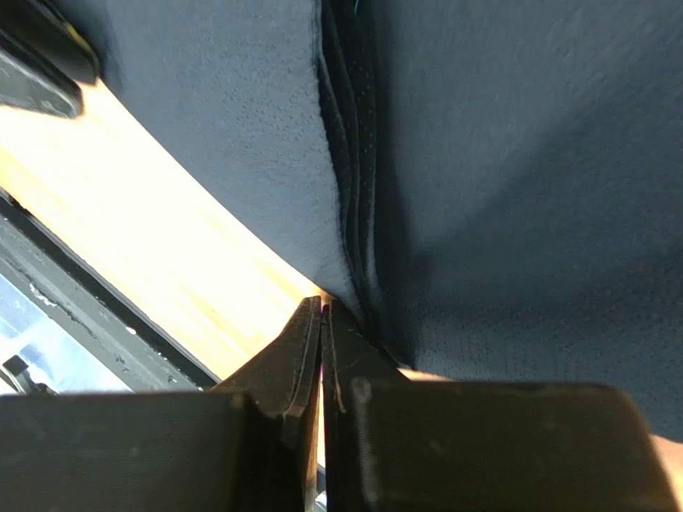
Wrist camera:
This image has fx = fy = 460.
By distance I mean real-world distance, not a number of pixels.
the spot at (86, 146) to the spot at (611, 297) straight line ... 182 millimeters
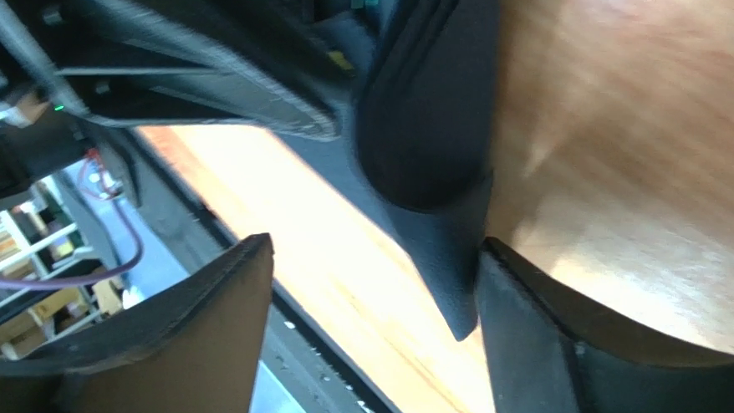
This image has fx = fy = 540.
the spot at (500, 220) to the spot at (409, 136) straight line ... 45 millimeters
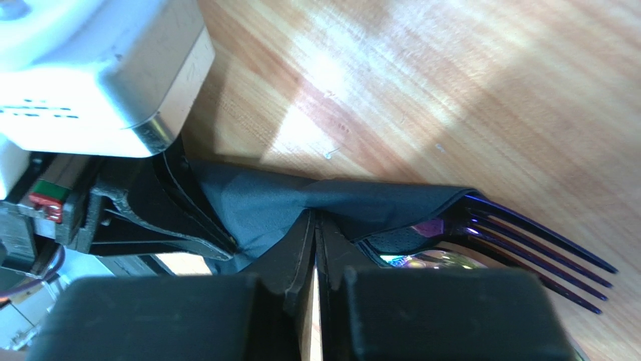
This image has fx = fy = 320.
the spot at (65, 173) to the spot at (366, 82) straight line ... 103 millimeters
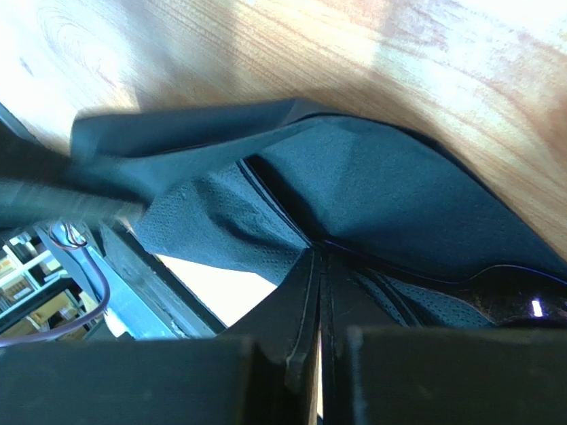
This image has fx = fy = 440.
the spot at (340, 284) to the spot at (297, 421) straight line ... 51 millimeters
